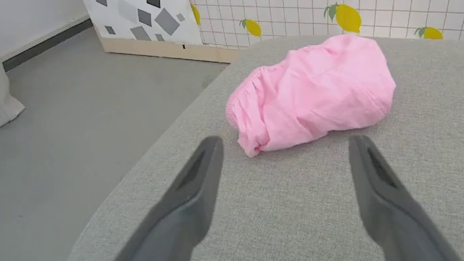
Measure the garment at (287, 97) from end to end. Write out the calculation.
Physical span ~ 16.2 cm
Opposite edges: (226, 114), (389, 71)
Span in pixels = sqrt((389 - 226)**2 + (114 - 71)**2) = 169 px
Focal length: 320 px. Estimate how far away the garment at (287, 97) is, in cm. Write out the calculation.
Distance = focal length * physical span / span in pixels = 320 * 16.2 / 169 = 30.7 cm
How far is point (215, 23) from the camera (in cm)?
119.4
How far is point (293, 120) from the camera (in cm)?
29.5
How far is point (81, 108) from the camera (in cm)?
117.5
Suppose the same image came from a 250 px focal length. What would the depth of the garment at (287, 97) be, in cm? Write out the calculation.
Distance = focal length * physical span / span in pixels = 250 * 16.2 / 169 = 24.0 cm
